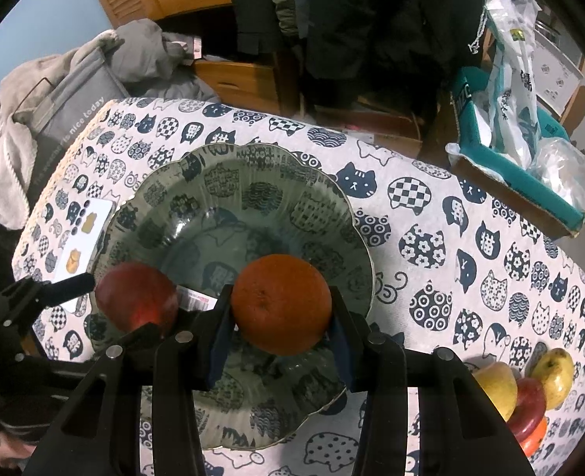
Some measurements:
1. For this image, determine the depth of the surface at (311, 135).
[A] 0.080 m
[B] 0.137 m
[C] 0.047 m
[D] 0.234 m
[D]
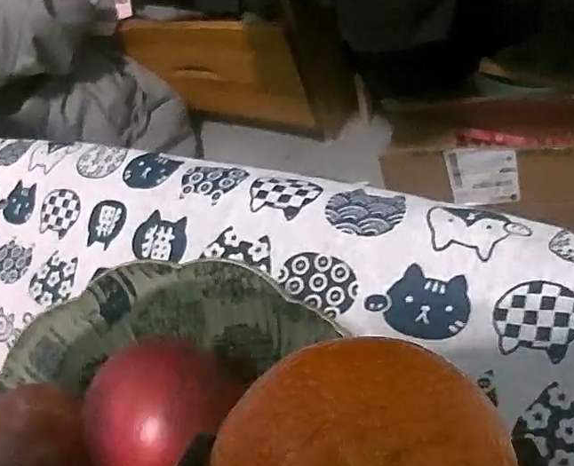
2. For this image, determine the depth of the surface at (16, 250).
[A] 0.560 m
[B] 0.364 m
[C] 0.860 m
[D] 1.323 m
[B]
